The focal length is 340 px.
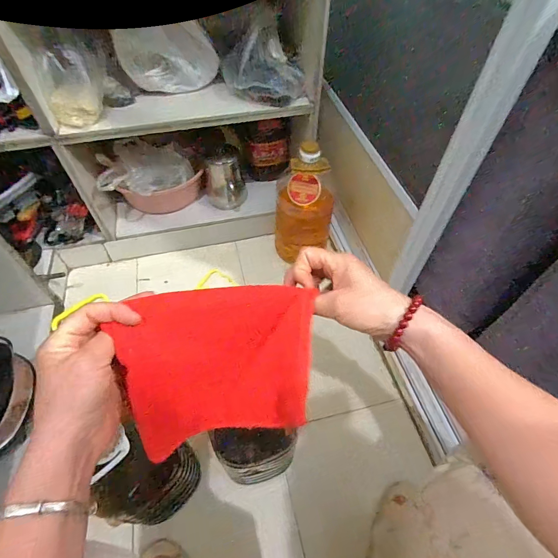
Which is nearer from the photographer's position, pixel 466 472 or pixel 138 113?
pixel 466 472

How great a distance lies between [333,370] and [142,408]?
22.22 inches

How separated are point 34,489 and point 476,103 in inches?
24.34

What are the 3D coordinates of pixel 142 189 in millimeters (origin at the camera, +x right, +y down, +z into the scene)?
(-362, -236, 904)

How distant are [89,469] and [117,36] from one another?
2.648 ft

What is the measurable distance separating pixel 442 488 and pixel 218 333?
254 mm

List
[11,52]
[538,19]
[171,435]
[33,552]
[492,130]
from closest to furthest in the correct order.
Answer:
[33,552]
[171,435]
[538,19]
[492,130]
[11,52]

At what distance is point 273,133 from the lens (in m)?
0.98

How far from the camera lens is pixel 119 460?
1.442 ft

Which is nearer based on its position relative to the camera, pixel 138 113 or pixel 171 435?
pixel 171 435

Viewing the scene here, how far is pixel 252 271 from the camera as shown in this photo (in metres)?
1.02

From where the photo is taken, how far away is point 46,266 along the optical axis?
38.00 inches

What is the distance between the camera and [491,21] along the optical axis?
455 mm

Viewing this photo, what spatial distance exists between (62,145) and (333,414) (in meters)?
0.83

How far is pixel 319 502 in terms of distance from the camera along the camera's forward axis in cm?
65.9

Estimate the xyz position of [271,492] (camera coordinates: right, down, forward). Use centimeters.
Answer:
(-1.6, 42.7, 68.3)

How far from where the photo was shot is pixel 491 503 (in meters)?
0.29

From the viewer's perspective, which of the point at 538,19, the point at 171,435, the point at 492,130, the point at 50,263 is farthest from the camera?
the point at 50,263

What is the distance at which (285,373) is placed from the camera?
0.32 meters

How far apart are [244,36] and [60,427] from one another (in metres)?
0.80

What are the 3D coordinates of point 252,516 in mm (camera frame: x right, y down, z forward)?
(-52, 463, 665)

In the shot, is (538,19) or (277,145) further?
(277,145)

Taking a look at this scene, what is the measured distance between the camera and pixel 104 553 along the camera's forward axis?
272 millimetres
